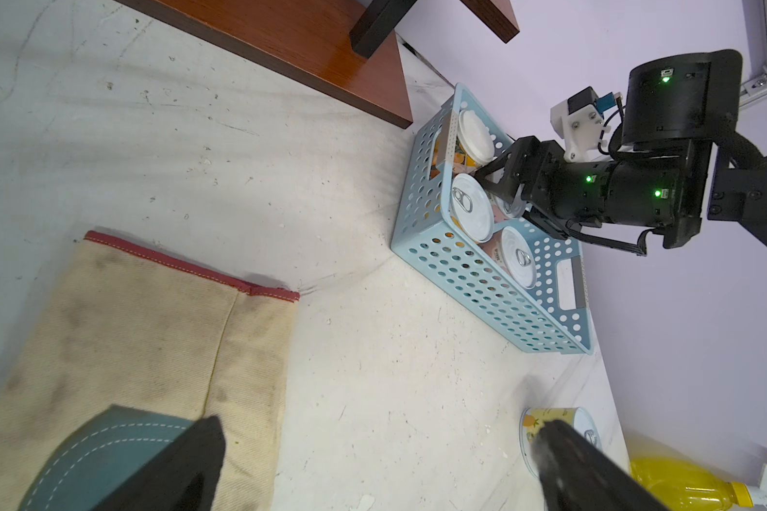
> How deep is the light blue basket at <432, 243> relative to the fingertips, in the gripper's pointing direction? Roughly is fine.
0.22 meters
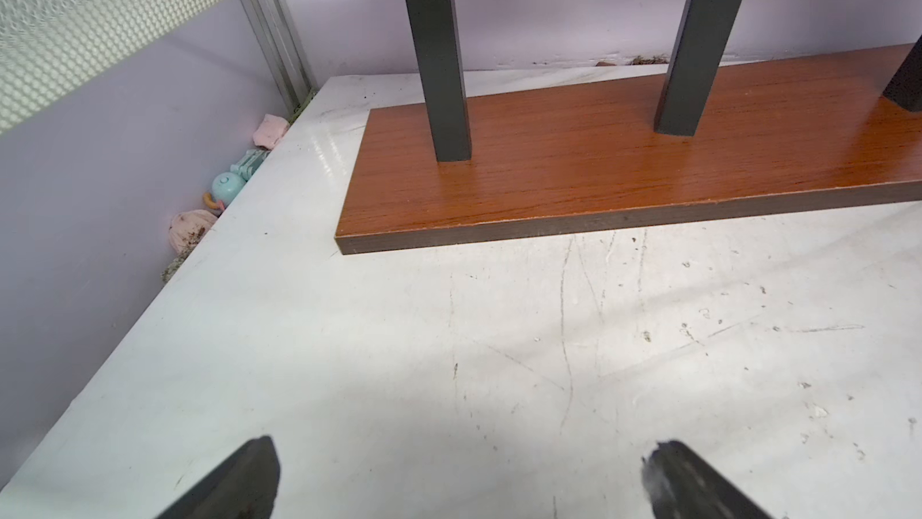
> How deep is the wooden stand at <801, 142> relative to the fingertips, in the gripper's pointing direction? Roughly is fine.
0.19 meters
